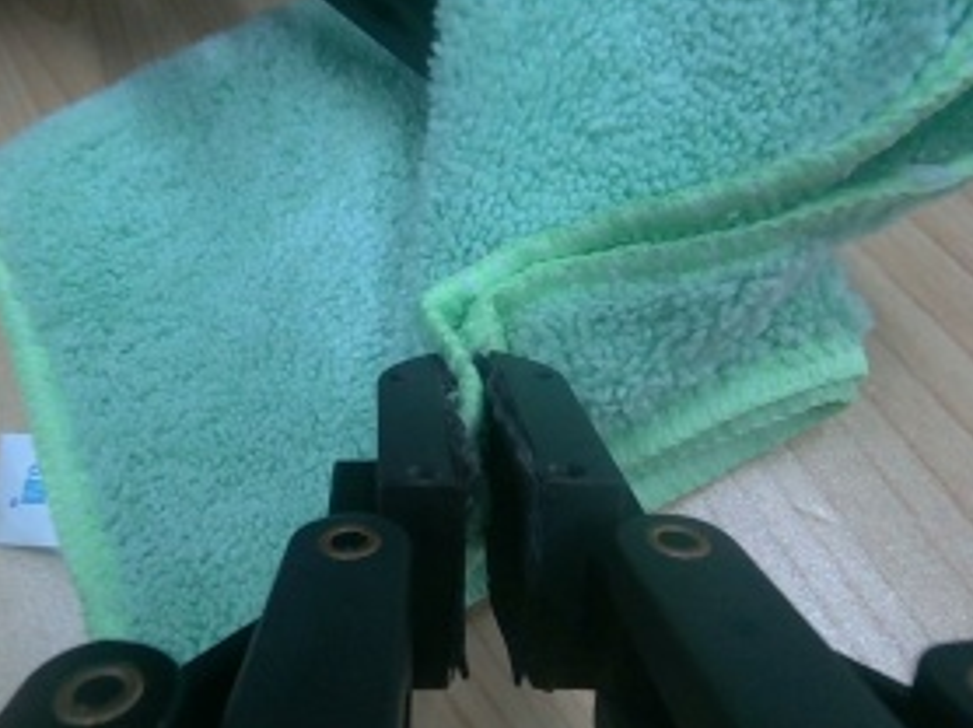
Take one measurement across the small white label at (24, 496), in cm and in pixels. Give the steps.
Actual size ≈ 2.1 cm
Edges: (24, 435), (24, 544)
Apparent size = 544 - 435 = 109 px
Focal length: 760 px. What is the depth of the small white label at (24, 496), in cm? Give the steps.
Distance = focal length * actual size / apparent size = 760 * 2.1 / 109 = 14.6 cm
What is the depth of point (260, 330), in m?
0.12
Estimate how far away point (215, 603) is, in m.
0.10
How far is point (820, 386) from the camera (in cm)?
9.8
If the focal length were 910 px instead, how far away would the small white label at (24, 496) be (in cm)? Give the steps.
Distance = focal length * actual size / apparent size = 910 * 2.1 / 109 = 17.5 cm
